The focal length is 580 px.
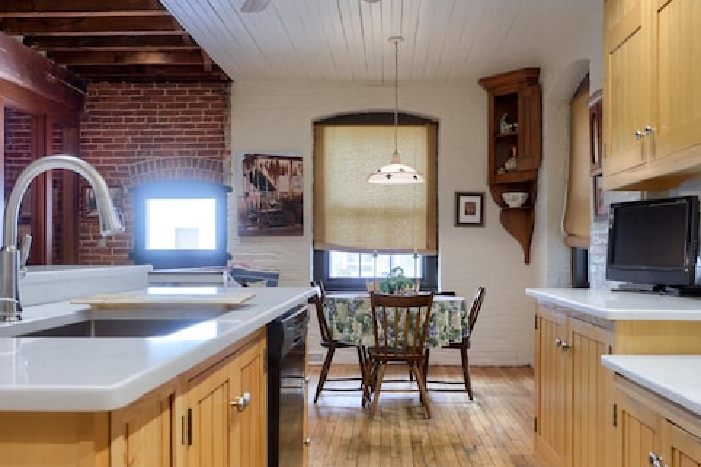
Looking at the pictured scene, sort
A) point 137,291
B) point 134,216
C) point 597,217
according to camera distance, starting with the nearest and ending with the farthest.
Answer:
point 137,291, point 597,217, point 134,216

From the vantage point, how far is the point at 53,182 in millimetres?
5431

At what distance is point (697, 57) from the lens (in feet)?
6.20

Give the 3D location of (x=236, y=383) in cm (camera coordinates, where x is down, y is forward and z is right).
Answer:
(37, 143, -28)

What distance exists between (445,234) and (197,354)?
15.4 ft

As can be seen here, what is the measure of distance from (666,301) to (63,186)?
5217 millimetres

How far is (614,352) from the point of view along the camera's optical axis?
70.2 inches

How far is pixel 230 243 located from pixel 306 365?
335 centimetres

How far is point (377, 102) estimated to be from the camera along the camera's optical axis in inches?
223

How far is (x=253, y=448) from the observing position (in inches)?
63.1

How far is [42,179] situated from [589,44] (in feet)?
14.9

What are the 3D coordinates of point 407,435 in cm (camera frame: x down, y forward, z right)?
(120, 339, 34)

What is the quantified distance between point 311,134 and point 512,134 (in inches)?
74.5

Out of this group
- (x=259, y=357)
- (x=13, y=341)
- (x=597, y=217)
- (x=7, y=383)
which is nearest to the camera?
(x=7, y=383)

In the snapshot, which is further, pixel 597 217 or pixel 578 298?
pixel 597 217

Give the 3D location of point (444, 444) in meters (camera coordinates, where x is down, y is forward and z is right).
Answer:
(1.20, 3.23, 0.53)

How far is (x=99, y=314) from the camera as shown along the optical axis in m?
1.79

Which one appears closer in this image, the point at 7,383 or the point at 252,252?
the point at 7,383

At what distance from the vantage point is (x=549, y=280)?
5005 millimetres

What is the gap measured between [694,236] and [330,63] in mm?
3591

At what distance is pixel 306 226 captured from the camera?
5.62m

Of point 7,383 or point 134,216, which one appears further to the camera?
point 134,216

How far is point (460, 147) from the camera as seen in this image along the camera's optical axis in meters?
5.58
